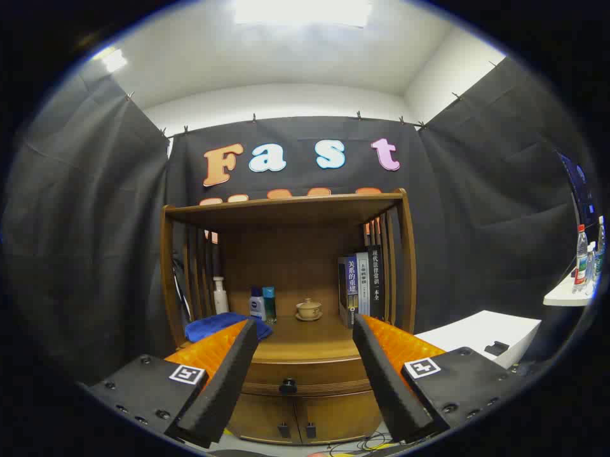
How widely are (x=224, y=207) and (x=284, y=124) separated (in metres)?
1.307

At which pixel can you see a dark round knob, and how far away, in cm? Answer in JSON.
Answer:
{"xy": [288, 384], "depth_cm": 33.8}

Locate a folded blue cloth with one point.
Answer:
(221, 325)

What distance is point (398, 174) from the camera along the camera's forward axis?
1.313m

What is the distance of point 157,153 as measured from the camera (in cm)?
120.1

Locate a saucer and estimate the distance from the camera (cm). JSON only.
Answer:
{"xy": [309, 320], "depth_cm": 65.4}

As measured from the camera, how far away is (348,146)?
137.1 cm

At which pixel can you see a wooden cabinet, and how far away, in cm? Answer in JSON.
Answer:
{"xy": [284, 267], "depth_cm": 78.0}

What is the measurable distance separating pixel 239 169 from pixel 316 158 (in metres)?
0.528

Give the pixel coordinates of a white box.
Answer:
(485, 336)

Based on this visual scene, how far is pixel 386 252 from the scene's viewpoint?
0.568m

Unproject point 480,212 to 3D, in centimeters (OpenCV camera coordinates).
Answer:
(116.6, -14.1, 101.5)

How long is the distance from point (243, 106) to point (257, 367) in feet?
7.493

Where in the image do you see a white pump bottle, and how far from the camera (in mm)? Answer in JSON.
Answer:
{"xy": [219, 295], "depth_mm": 641}

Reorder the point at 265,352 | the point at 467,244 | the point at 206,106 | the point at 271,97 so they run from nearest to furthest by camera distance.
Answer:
the point at 265,352
the point at 467,244
the point at 206,106
the point at 271,97

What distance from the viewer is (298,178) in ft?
4.245

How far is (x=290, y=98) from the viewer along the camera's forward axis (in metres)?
1.826

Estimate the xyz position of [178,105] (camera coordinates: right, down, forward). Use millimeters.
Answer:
(-1437, -1653, 1640)

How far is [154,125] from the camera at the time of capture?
1.151 m

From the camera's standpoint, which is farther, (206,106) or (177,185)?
(206,106)

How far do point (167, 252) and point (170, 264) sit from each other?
0.116 ft

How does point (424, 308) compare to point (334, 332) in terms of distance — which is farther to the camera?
point (424, 308)

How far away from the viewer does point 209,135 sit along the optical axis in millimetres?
1423
